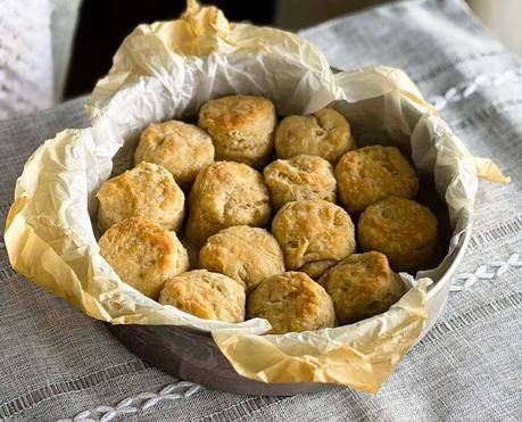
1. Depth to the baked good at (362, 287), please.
About 805 mm.
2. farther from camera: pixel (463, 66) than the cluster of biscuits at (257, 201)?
Yes.
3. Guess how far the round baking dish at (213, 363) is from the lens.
About 781 mm.
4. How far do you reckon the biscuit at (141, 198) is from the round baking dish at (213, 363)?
About 132 mm.
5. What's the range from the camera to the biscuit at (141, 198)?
About 854 mm.
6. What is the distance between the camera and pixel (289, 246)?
About 847 mm.
